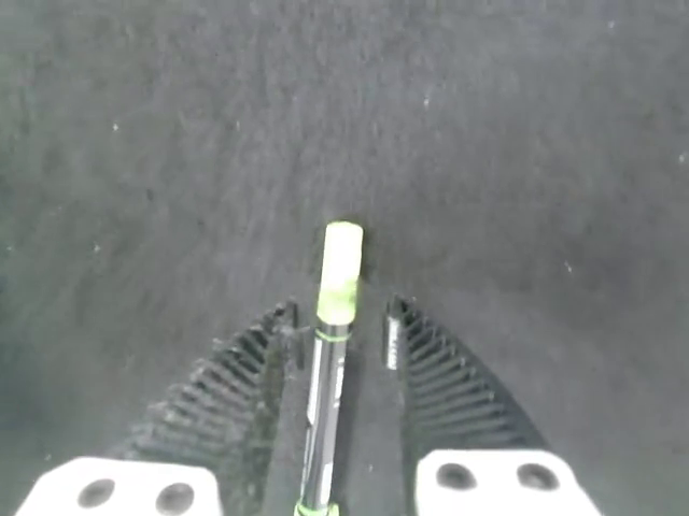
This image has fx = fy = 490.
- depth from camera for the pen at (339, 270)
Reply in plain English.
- From where the picture was taken, the pen at (339, 270) is about 127 millimetres away.
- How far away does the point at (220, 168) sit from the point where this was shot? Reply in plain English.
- The camera sees the point at (220, 168) at a depth of 131 millimetres.
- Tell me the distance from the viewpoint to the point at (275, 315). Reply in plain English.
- The point at (275, 315) has a depth from the camera of 118 millimetres.
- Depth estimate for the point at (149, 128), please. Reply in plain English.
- The camera is separated from the point at (149, 128) by 128 millimetres.
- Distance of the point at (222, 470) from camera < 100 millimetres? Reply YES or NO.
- YES
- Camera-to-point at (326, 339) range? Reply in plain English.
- The distance between the lens and the point at (326, 339) is 129 millimetres.
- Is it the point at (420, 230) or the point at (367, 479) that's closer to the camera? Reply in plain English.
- Looking at the point at (420, 230) and the point at (367, 479), the camera sits closer to the point at (420, 230).
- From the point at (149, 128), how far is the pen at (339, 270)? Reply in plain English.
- The distance of the point at (149, 128) from the pen at (339, 270) is about 62 millimetres.
